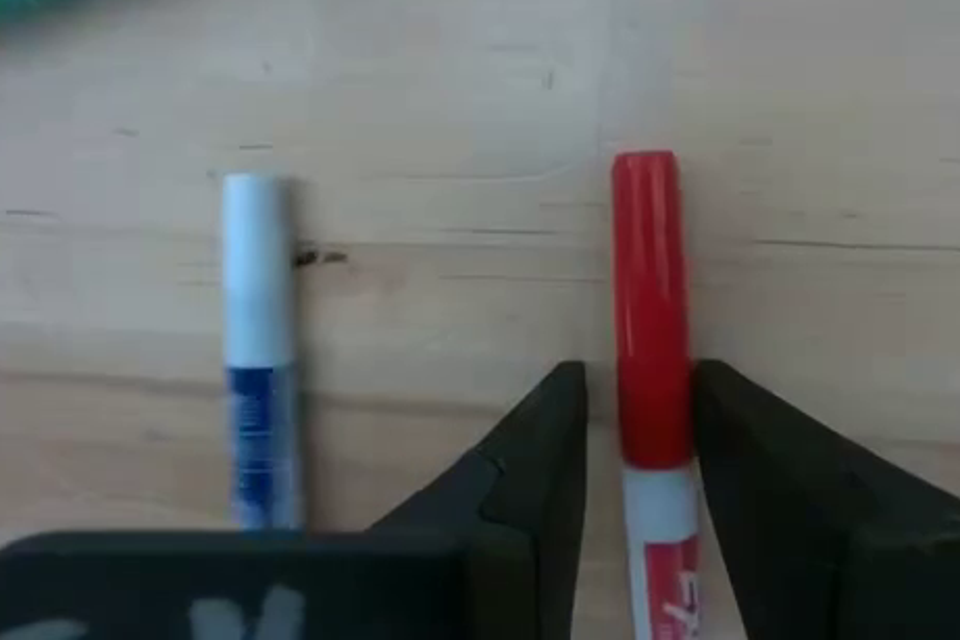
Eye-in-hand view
In the camera picture, the jaws need to travel toward the red marker at (646, 326) by going up.
Looking through the camera, the red marker at (646, 326) is about 0.09m away.
